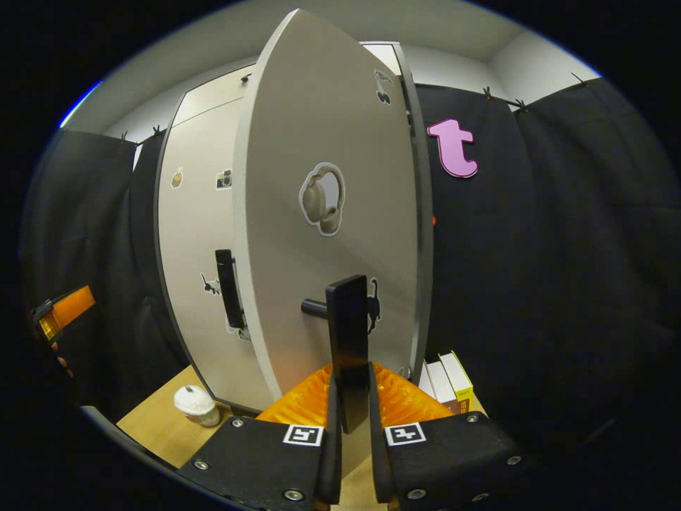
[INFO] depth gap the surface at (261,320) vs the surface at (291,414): 4.7 cm
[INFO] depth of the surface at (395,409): 8.0 cm
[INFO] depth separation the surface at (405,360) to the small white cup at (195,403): 9.2 cm
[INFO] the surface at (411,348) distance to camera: 31.6 cm
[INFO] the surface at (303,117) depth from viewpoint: 13.3 cm
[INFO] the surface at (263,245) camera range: 12.6 cm
